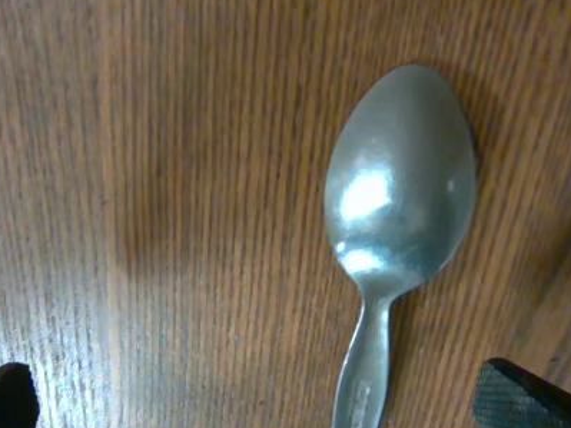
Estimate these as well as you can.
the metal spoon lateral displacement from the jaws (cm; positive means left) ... -2.9
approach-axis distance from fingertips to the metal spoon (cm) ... 1.6
